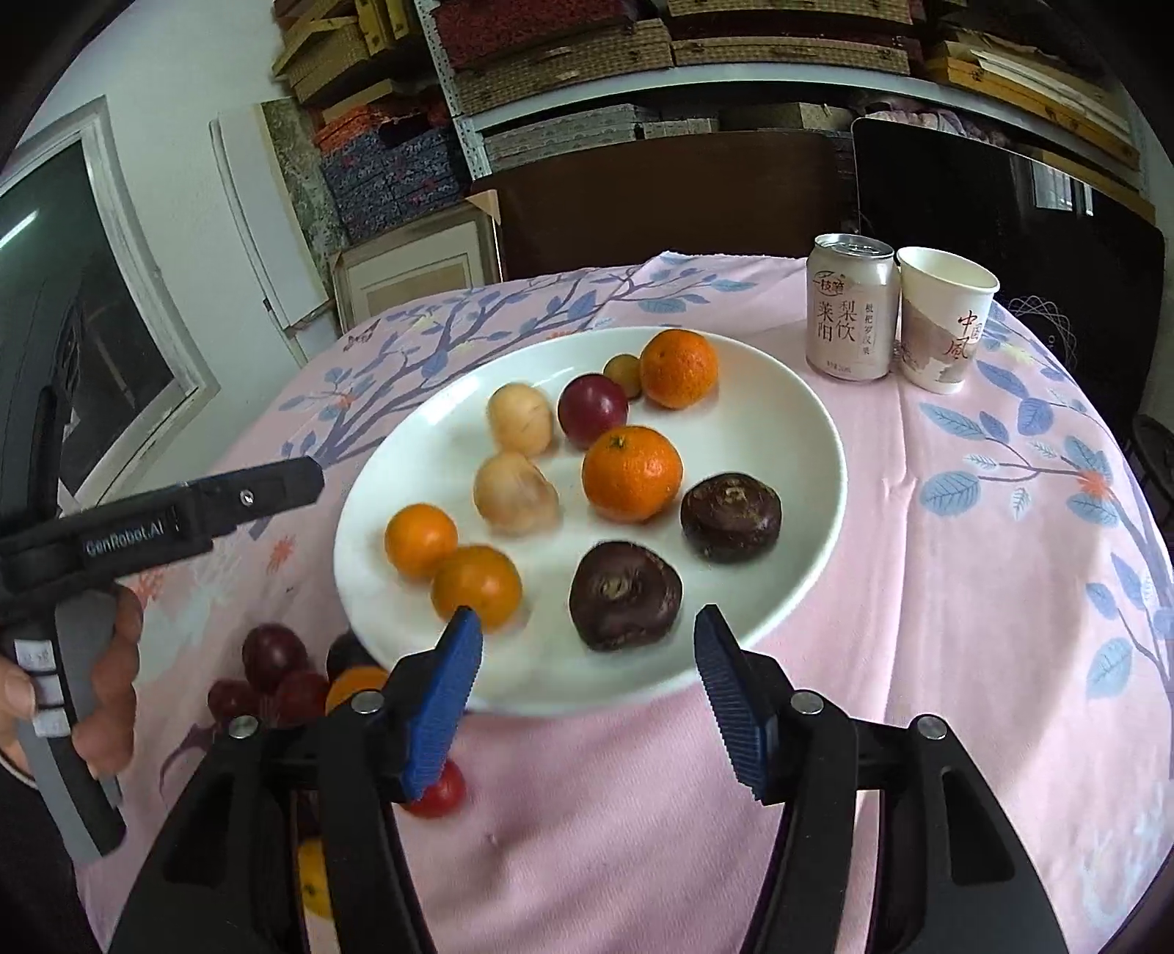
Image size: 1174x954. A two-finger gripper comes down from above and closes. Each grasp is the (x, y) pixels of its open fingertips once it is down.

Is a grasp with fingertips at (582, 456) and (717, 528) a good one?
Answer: Yes

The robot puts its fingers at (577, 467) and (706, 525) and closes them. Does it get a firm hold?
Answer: Yes

